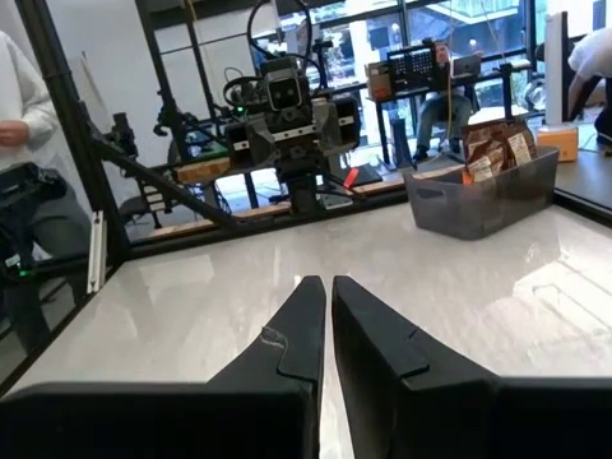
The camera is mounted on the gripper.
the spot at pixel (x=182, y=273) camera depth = 64.0 centimetres
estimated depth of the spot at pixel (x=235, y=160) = 58.0 centimetres
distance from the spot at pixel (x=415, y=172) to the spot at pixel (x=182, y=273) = 38.5 centimetres
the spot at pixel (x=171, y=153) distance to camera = 213.2 centimetres
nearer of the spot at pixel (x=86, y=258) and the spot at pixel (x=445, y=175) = the spot at pixel (x=445, y=175)
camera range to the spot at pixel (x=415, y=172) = 62.4 centimetres
